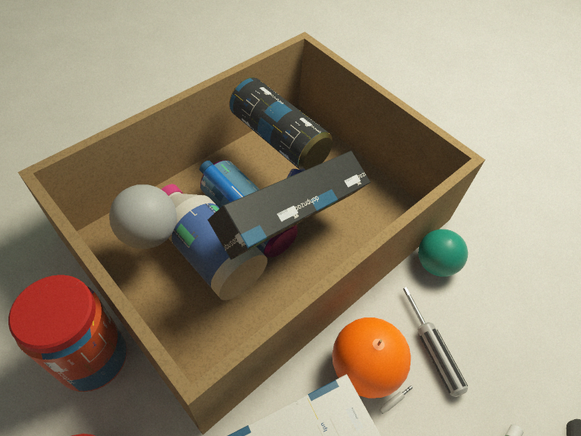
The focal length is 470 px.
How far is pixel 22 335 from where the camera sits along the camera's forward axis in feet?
1.248

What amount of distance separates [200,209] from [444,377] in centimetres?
31.8

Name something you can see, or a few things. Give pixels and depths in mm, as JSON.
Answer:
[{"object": "box", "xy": [286, 203], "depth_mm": 463}, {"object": "marker", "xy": [220, 181], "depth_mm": 547}, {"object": "jar", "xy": [68, 333], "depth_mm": 384}, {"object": "bottle", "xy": [209, 248], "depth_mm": 504}]

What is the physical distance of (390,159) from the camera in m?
0.636

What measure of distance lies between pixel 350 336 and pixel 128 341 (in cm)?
23.9

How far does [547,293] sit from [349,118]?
1.102ft

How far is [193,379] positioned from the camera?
0.488 meters

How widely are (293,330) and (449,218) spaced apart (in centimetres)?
29.0

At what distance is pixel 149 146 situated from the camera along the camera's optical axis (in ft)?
1.871

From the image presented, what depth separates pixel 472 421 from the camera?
483mm

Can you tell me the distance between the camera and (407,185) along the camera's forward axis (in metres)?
0.639

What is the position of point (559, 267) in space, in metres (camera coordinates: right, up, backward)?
(0.340, -0.062, -0.595)

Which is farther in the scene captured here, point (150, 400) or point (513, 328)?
point (513, 328)

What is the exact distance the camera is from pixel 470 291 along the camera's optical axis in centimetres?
56.8

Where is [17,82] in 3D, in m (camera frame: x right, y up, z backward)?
(-0.423, 0.210, -0.730)

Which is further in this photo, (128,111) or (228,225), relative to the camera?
(128,111)

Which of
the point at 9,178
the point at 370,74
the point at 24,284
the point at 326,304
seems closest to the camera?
the point at 326,304

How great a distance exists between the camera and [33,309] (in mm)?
393
